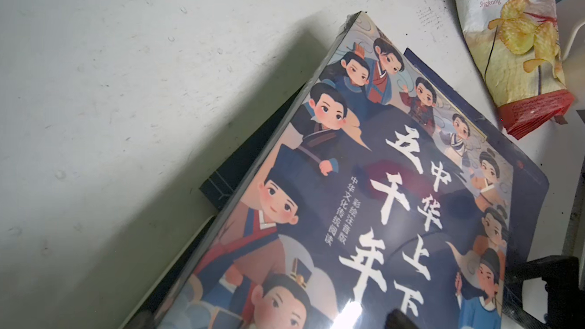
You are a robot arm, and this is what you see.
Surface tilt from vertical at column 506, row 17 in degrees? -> 59
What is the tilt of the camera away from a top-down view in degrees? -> 35
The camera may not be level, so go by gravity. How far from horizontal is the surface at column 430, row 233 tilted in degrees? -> 2
